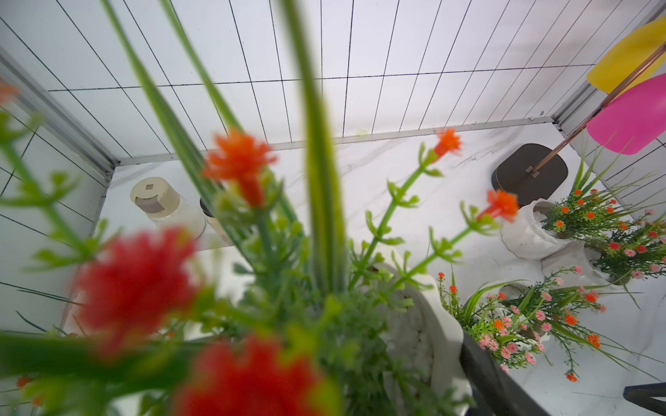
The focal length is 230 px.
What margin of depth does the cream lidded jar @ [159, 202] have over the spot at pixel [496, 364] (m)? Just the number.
0.255

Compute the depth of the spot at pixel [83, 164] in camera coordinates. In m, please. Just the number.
0.438

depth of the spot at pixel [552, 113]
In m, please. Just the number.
0.698

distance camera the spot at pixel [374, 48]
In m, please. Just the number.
0.436

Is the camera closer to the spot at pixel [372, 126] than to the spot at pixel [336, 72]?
no

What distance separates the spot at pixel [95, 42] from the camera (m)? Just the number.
0.343

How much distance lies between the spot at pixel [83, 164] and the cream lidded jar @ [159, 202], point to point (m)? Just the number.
0.264

